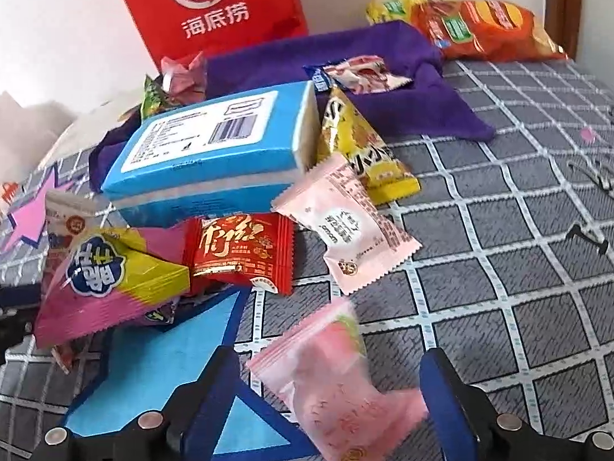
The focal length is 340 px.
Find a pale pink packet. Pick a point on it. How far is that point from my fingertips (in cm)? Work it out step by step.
Where the fingertips would meet: pixel (332, 359), depth ≈ 12.9 cm
Pale pink packet: pixel (351, 231), depth ≈ 18.5 cm
Forward = object depth - fingertip depth = 18.5 - 12.9 = 5.6 cm
Right of the fingertips ≈ 1.1 cm
Down from the fingertips ≈ -5.4 cm
Straight-line distance = √(forward² + right² + down²) = √(5.6² + 1.1² + (-5.4)²) = 7.9 cm
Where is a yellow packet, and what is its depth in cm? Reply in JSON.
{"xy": [357, 147], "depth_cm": 20.5}
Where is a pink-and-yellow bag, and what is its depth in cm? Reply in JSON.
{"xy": [111, 281], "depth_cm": 15.7}
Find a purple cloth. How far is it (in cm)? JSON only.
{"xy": [426, 105], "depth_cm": 23.8}
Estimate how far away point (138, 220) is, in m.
0.236
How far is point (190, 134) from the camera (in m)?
0.210
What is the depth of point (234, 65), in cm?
39.1
